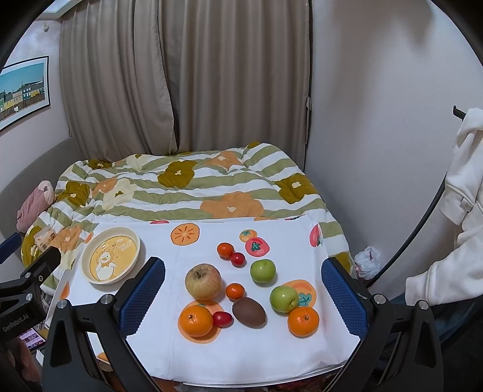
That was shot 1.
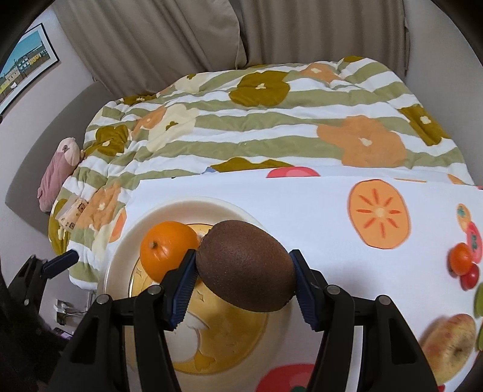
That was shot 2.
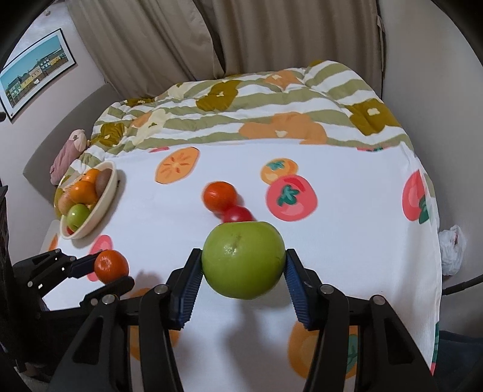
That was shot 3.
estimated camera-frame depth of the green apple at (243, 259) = 9.5 centimetres
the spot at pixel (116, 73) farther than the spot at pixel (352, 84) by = 44.0 centimetres
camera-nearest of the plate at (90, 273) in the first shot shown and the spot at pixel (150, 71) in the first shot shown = The plate at (90, 273) in the first shot shown
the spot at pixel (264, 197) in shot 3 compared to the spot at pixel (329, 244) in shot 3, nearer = The spot at pixel (329, 244) in shot 3
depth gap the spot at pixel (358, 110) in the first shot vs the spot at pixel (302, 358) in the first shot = 48.1 centimetres
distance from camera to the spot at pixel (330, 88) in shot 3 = 64.9 centimetres
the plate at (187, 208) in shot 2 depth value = 18.7 centimetres
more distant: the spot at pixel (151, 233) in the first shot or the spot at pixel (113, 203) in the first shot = The spot at pixel (113, 203) in the first shot
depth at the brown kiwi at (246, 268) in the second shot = 8.9 centimetres
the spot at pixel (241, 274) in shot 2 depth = 8.8 centimetres
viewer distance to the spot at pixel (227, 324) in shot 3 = 14.5 centimetres
